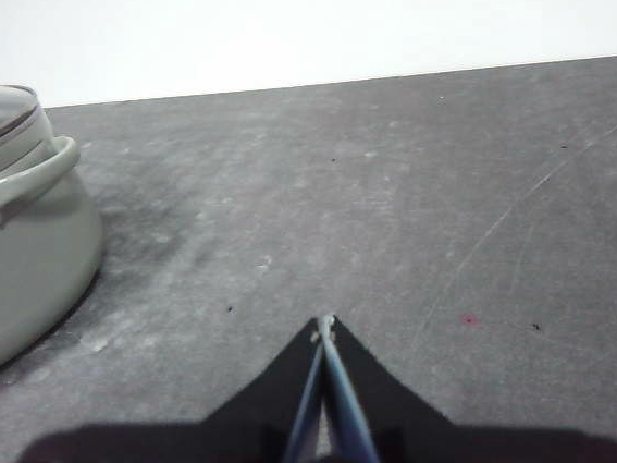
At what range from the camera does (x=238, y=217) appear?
45.0cm

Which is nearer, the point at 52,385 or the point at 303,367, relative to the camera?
the point at 303,367

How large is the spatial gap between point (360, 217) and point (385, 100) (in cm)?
29.8

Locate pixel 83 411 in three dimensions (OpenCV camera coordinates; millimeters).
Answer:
(-129, 103, 287)

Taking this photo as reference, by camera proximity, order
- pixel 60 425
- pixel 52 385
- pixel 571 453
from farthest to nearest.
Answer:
pixel 52 385 > pixel 60 425 > pixel 571 453

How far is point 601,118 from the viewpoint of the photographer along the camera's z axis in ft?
1.648

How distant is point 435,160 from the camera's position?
48.2 cm

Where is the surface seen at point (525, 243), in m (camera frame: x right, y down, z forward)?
(0.155, 0.009, 0.348)

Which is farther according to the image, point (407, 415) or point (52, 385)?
point (52, 385)

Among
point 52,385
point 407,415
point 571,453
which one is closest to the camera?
point 571,453

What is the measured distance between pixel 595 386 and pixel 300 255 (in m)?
0.213

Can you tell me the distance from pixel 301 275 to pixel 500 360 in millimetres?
150

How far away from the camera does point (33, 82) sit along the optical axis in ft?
2.958

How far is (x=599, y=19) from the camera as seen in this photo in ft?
2.135

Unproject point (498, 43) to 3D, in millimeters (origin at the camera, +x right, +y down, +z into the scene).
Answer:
(271, -268, 696)

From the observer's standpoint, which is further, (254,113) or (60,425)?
(254,113)

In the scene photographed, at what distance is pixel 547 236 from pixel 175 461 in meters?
0.351

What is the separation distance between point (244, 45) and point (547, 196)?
0.556 meters

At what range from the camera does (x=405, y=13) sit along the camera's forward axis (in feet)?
2.312

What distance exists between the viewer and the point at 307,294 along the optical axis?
1.117 ft

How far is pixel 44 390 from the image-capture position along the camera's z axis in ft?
1.002

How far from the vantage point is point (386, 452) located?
2.55 inches

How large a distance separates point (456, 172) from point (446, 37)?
0.347 metres
